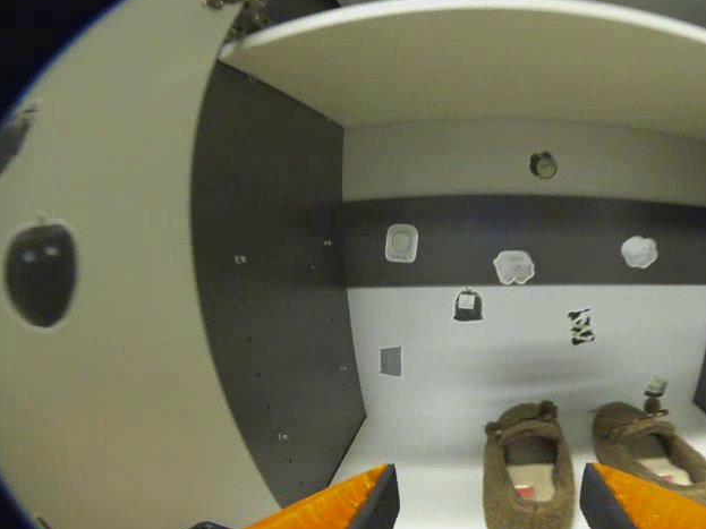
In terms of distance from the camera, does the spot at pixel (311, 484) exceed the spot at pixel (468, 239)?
No.
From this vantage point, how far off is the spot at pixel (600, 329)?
Roughly 14.2 inches.
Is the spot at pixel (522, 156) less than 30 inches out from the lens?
Yes.
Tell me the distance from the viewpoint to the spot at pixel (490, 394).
Roughly 16.5 inches.
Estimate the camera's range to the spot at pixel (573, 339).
Roughly 14.8 inches.
